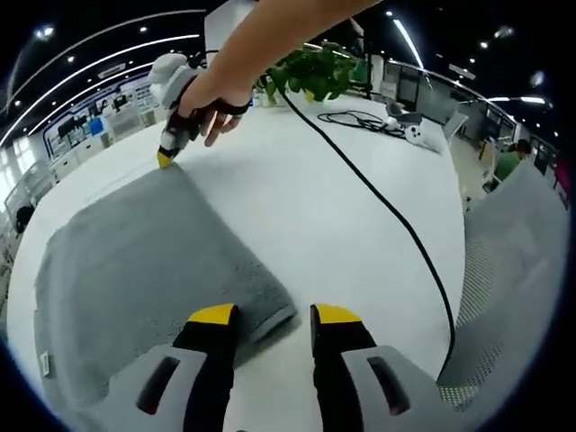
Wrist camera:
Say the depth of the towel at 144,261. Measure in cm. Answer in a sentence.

The range from the camera to the towel at 144,261 is 15.7 cm.

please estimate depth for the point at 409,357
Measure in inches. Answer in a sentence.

The distance from the camera to the point at 409,357 is 3.6 in.

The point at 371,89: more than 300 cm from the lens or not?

Nope

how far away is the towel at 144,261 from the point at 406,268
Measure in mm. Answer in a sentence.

Taking depth into account, the point at 406,268 and the towel at 144,261 are 264 mm apart.

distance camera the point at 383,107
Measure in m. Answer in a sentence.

From the lens, the point at 383,107 is about 1.035 m away.

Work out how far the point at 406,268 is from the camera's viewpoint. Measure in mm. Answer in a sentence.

The point at 406,268 is at a depth of 153 mm.

